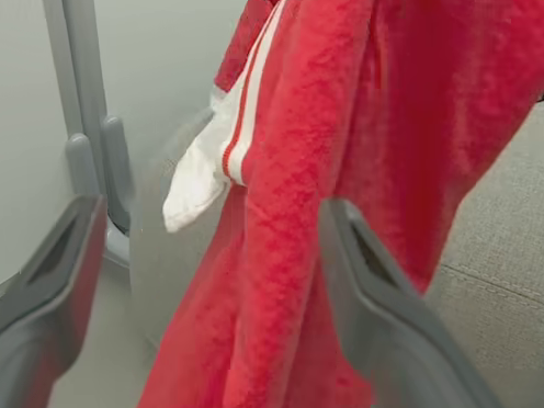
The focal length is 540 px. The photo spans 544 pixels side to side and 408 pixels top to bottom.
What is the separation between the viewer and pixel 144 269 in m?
0.517

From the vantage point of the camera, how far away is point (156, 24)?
29.55 inches

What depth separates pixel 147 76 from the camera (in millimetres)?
774

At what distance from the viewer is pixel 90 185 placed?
2.373ft

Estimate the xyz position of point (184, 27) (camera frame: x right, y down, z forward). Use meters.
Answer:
(-0.132, -0.270, 0.807)

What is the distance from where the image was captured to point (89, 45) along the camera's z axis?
2.172 ft

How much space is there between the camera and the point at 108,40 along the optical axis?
2.245 ft

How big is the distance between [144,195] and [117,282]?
310 millimetres

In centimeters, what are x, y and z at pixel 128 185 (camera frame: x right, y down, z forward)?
(-21.7, -2.8, 80.0)

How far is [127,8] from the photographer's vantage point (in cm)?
69.6

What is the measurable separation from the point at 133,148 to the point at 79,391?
35.7 centimetres

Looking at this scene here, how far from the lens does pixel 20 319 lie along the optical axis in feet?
0.255

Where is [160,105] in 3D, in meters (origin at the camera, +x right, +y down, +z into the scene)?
(-0.172, -0.153, 0.820)

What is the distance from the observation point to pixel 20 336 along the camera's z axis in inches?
2.97

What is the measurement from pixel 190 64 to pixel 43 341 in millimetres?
813
